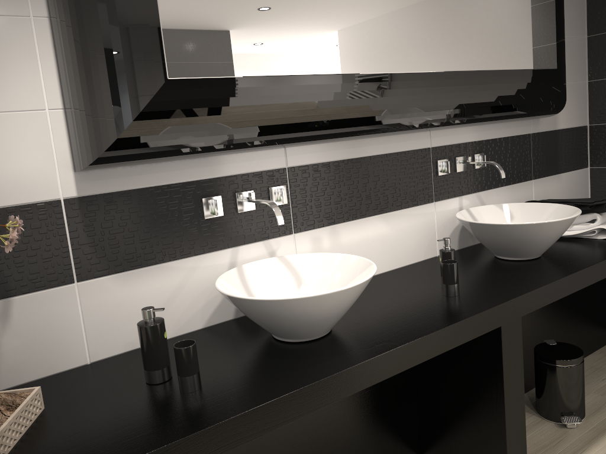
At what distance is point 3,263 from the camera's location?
160cm

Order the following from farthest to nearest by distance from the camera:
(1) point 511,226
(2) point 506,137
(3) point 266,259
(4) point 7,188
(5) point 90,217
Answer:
(2) point 506,137, (1) point 511,226, (3) point 266,259, (5) point 90,217, (4) point 7,188

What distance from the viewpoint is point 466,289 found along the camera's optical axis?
6.98ft

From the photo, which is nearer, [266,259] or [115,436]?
[115,436]

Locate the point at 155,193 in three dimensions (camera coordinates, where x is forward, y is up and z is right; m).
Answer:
(1.84, 0.06, -0.52)

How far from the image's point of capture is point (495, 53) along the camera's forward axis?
244 cm

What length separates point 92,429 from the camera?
4.37ft

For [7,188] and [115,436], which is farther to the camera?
[7,188]

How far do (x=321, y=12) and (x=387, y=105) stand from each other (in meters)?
0.46

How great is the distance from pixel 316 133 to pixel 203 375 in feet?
3.17

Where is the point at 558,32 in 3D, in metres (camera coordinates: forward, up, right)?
(2.73, 0.92, 1.33)

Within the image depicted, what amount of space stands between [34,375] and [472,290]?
1.61m

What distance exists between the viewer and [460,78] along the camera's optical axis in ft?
7.63

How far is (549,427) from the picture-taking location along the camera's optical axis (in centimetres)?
256

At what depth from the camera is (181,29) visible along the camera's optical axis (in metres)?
1.59

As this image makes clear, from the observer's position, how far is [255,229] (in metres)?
2.08

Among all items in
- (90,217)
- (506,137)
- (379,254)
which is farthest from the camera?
(506,137)

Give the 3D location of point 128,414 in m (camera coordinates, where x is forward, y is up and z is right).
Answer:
(1.39, -0.54, -0.46)

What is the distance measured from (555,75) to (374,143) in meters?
1.12

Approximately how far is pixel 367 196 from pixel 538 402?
1.40 metres

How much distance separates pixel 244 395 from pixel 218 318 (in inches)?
24.0

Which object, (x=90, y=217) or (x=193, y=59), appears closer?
(x=193, y=59)

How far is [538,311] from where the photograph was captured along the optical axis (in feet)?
9.57
